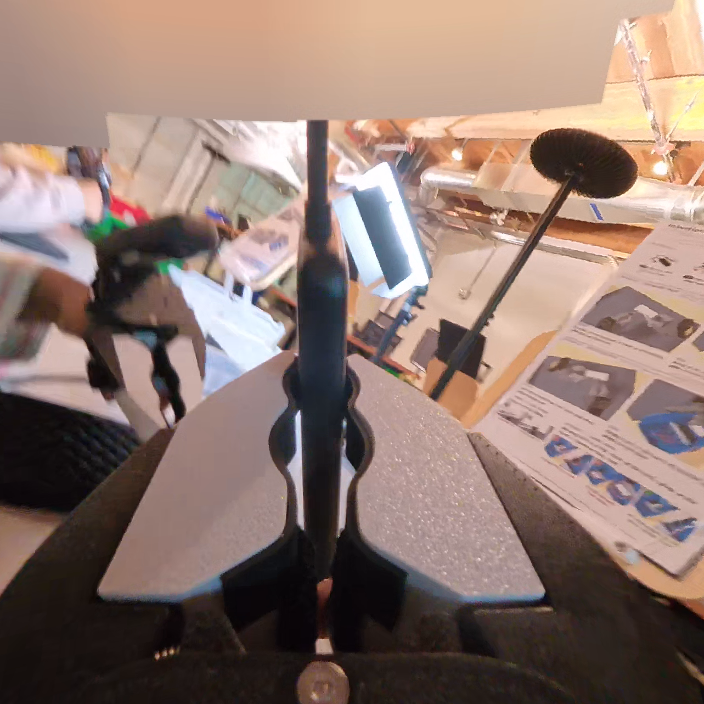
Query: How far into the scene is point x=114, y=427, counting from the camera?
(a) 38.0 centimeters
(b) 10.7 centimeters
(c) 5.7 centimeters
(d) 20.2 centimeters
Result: (a)
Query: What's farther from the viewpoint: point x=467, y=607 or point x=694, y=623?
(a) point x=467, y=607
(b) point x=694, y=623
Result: (b)
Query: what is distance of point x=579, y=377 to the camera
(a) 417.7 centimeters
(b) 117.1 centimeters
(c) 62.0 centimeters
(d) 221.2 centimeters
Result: (c)
